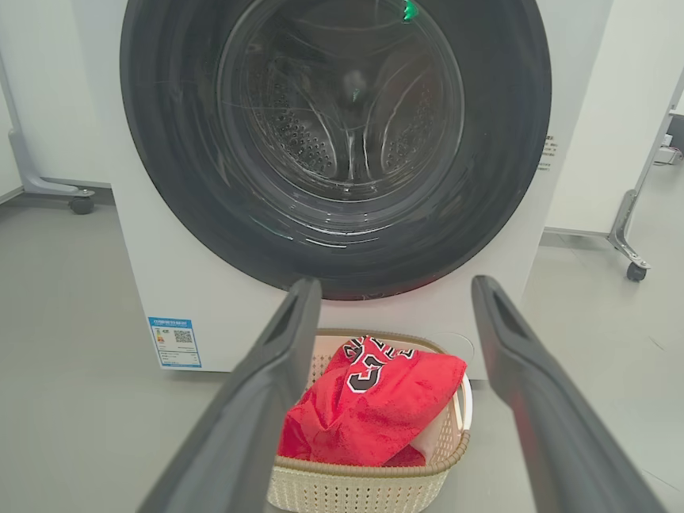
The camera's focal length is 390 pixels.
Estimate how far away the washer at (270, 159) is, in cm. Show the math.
Actual size ≈ 58.6 cm
Edge pixels: (110, 159), (560, 159)
Apparent size = 560 - 110 = 450 px
Depth = focal length · actual size / apparent size = 390 · 58.6 / 450 = 50.8 cm
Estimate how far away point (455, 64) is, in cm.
45.1
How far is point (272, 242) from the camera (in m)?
0.517
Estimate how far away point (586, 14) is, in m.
0.434
